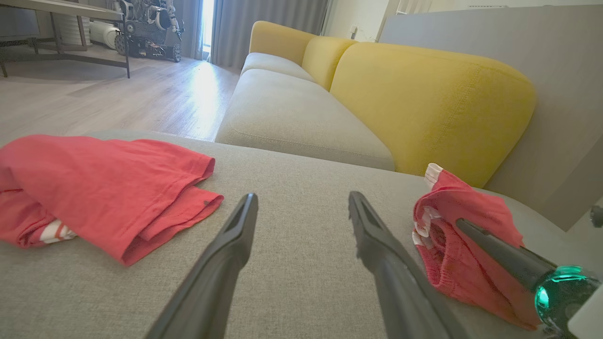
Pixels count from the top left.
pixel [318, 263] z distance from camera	24.7 cm
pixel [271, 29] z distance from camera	251.1 cm
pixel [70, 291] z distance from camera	17.1 cm
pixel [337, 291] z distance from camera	22.7 cm
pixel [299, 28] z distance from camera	321.3 cm
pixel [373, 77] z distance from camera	105.4 cm
